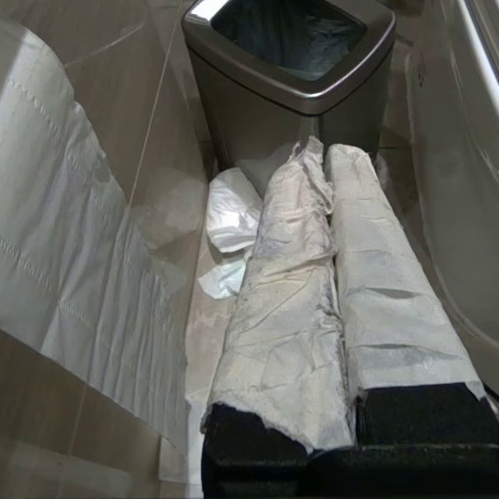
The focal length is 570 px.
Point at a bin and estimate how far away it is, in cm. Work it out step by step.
Pixel: (287, 33)
Edge pixels: (199, 91), (393, 39)
Size in the image = sqrt((393 - 199)^2 + (91 - 39)^2) = 201 px
True size ≈ 24.3 cm
Distance = focal length * true size / size in the image = 570 * 24.3 / 201 = 68.9 cm
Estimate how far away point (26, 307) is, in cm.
21.8
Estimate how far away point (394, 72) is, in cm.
101.6
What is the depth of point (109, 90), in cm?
49.8
